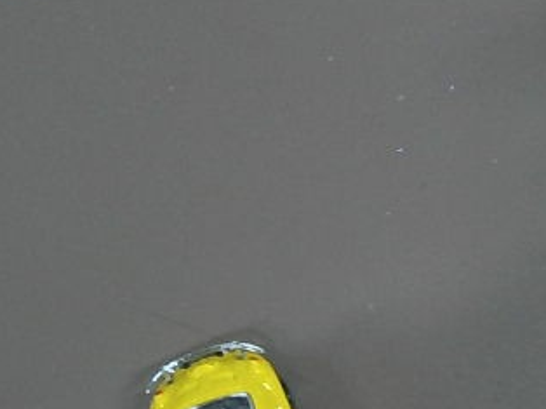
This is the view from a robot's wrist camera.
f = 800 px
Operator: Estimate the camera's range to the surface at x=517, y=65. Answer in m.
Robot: 0.302 m
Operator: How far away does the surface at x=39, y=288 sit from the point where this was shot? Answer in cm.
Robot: 29.3 cm
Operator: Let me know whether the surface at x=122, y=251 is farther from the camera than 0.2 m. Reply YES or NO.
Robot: YES
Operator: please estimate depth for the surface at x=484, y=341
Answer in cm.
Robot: 27.4 cm
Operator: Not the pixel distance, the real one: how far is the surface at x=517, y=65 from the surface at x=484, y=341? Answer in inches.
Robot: 4.2 in
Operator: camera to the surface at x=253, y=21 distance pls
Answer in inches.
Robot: 12.5 in
